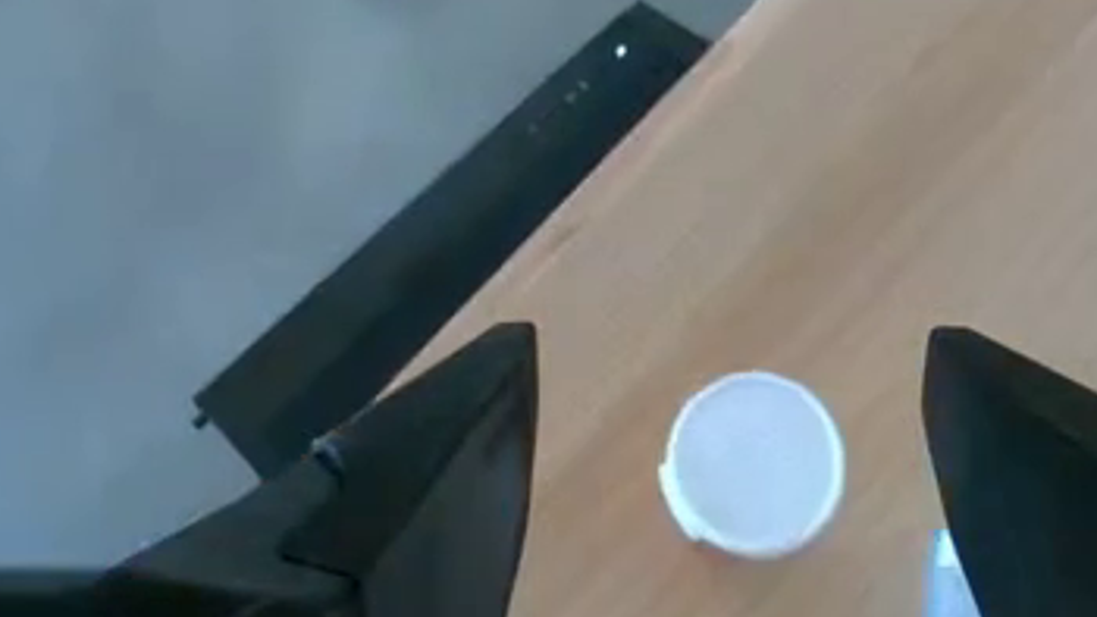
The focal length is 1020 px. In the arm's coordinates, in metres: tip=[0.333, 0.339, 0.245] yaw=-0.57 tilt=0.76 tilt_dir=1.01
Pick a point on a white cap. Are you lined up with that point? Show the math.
White cap: at (753, 474)
Going straight down, the gripper lands at: (734, 443)
Gap right in the picture ≈ 0.004 m
Gap up in the picture ≈ -0.004 m
Picture right, in the arm's axes = (cos(yaw), sin(yaw)) = (cos(-0.57), sin(-0.57)) = (0.842, -0.540)
Picture up, in the arm's axes = (-sin(yaw), cos(yaw)) = (0.540, 0.842)
Move = gap right × picture right + gap up × picture up = 0.004 × (0.842, -0.540) + (-0.004) × (0.540, 0.842) = (0.001, -0.006) m
New position = tip + move = (0.333, 0.339) + (0.001, -0.006) = (0.334, 0.333) m
Length of the move = √(0.001² + (-0.006)²) = 0.006 m
Lined up (within 0.02 m)? 0.006 < 0.02, so yes
